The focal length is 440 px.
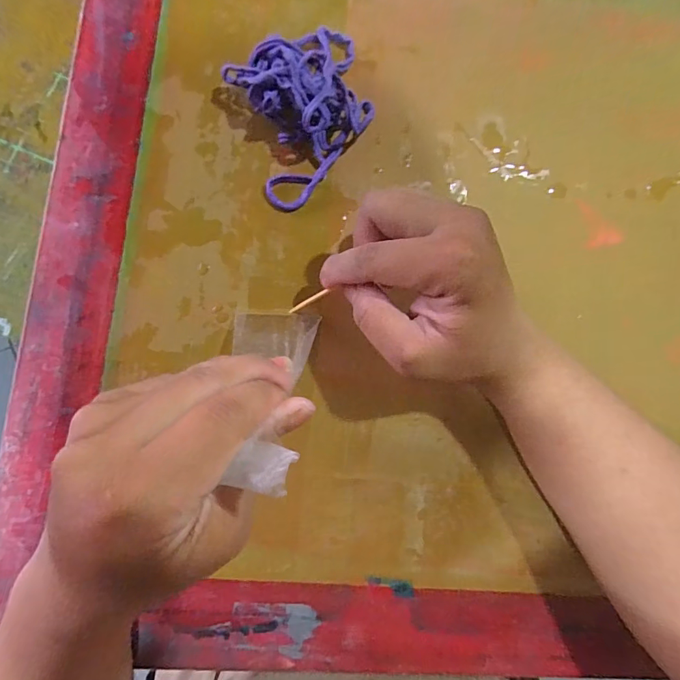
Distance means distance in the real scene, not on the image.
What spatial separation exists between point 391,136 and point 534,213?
0.09m

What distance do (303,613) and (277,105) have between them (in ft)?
0.84

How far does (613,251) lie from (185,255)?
9.61 inches

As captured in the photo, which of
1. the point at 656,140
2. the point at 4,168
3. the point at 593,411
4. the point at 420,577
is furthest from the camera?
the point at 656,140

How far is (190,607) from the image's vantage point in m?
0.21

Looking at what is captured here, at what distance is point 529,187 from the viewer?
25.5 centimetres

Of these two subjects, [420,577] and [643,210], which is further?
[643,210]

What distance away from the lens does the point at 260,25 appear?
9.89 inches

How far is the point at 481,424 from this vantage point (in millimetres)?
239

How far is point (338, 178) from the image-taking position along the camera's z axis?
24.5cm

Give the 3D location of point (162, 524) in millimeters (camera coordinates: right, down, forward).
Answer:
(-47, 49, 116)

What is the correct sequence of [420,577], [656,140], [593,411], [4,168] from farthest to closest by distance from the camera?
[656,140]
[4,168]
[420,577]
[593,411]

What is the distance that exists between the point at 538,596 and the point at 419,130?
0.27 meters

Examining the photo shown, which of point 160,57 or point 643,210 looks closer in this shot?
point 160,57

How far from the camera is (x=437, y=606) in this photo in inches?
8.90

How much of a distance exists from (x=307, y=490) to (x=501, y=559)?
110 millimetres

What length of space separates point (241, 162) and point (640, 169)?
242 mm

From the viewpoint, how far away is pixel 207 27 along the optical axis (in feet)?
0.81

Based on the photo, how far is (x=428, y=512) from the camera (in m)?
0.23

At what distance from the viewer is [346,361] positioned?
0.765ft

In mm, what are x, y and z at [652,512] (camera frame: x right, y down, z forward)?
(135, 75, 190)

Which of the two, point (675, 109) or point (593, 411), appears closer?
point (593, 411)

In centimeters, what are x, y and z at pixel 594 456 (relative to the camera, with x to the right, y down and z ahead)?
(11.3, 5.2, 19.5)
